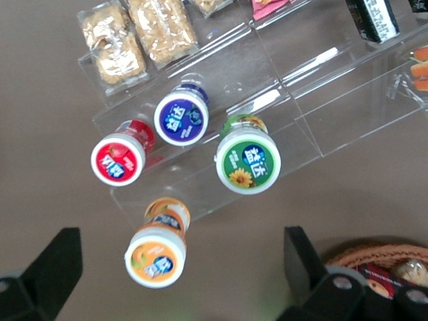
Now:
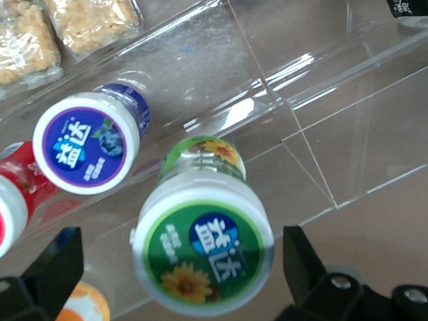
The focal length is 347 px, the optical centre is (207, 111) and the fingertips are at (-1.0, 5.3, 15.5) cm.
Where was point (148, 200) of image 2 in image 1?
[221, 142]
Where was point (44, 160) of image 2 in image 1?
[160, 127]
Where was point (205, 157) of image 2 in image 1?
[246, 123]
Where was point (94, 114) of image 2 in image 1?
[187, 102]
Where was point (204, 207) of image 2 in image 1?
[249, 142]
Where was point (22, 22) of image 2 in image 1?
[125, 45]
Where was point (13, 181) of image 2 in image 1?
[137, 140]
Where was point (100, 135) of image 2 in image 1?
[189, 113]
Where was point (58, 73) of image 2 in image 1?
[146, 76]
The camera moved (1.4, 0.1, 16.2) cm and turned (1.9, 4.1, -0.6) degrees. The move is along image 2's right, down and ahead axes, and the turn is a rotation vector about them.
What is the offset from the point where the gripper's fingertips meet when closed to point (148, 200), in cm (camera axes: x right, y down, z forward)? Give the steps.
In image 1: (221, 142)
Lens distortion: small
With the camera's turn undone = (221, 142) rotated by (-1.9, -4.1, 0.6) degrees = (196, 154)
Disparity in x = 196 - 148 = 48 px
Pixels from centre = 196 - 207 = -11 px
Depth = (focal length * move right - pixels from centre * move ahead) / disparity = (347 * 1.4 - (-11) * 16.2) / 48 = (485.8 - (-178.2)) / 48 = 664 / 48 = 13.8 cm
Right of the camera = (x - centre x) * depth / focal length = (148 - 207) * 13.8 / 347 = -2.3 cm
Down from the camera = (y - centre y) * depth / focal length = (200 - 111) * 13.8 / 347 = 3.5 cm
Offset = (right, down, depth) - fingertips = (-2.3, 3.5, 13.8) - (-1.0, 5.3, 15.5) = (-1.3, -1.8, -1.7) cm
Between the fingers? no
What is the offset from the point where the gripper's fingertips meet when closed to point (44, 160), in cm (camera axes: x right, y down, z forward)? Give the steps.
In image 1: (160, 127)
Lens distortion: small
With the camera's turn undone = (160, 127) rotated by (-1.9, -4.1, 0.6) degrees = (134, 138)
Disparity in x = 134 - 44 = 90 px
Pixels from centre = 134 - 207 = -73 px
Depth = (focal length * move right - pixels from centre * move ahead) / disparity = (347 * 1.4 - (-73) * 16.2) / 90 = (485.8 - (-1182.6)) / 90 = 1668.4 / 90 = 18.5 cm
Right of the camera = (x - centre x) * depth / focal length = (44 - 207) * 18.5 / 347 = -8.7 cm
Down from the camera = (y - centre y) * depth / focal length = (160 - 111) * 18.5 / 347 = 2.6 cm
Offset = (right, down, depth) - fingertips = (-8.7, 2.6, 18.5) - (-1.0, 5.3, 15.5) = (-7.7, -2.7, 3.0) cm
Between the fingers? no
